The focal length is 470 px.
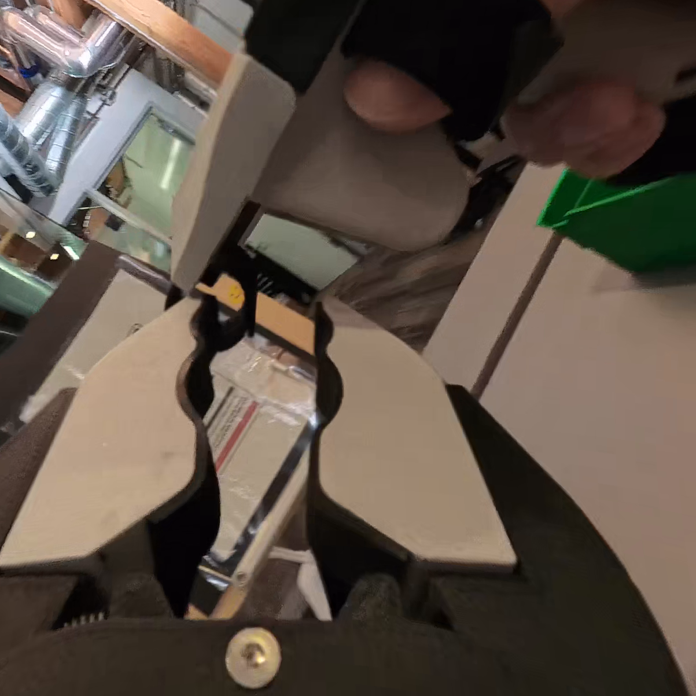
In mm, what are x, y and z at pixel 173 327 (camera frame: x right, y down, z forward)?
(-42, -5, 105)

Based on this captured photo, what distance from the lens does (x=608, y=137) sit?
120 millimetres

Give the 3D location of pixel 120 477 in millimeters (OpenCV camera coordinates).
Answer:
(-36, 20, 69)

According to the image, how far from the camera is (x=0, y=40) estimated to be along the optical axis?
2.69 meters

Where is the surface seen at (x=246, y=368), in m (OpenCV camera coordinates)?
(-0.120, 0.023, 0.518)

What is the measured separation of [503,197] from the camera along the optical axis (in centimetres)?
266.3

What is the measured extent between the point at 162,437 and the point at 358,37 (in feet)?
0.28

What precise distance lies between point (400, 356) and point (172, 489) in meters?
0.06

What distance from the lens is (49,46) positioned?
2.55 m

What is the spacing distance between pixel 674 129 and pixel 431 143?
2.54 inches

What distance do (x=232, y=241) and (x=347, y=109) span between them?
0.05 meters

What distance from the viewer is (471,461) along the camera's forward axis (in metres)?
0.08

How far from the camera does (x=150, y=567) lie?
0.06 m

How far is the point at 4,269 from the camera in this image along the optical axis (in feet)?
12.85

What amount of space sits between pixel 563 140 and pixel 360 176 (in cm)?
5.3

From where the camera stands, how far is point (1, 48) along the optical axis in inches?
100.54

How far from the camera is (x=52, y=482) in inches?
2.61
